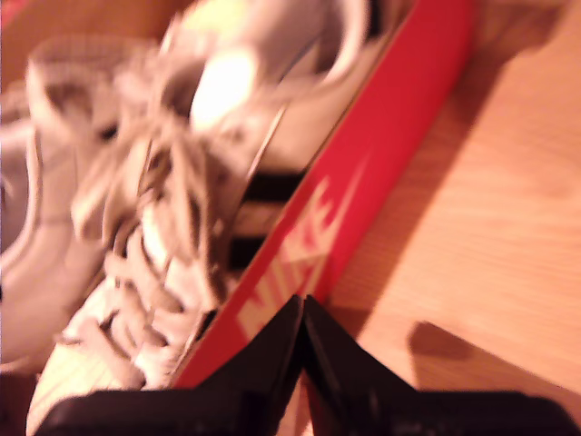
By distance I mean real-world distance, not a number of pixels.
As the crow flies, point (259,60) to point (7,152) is 13 centimetres.
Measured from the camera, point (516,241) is 20 centimetres away.
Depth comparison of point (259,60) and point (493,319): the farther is point (493,319).
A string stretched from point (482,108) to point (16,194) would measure 25 centimetres.
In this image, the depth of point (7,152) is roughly 19 centimetres.
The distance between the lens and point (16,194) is 20 centimetres.
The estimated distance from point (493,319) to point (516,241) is 4 centimetres.
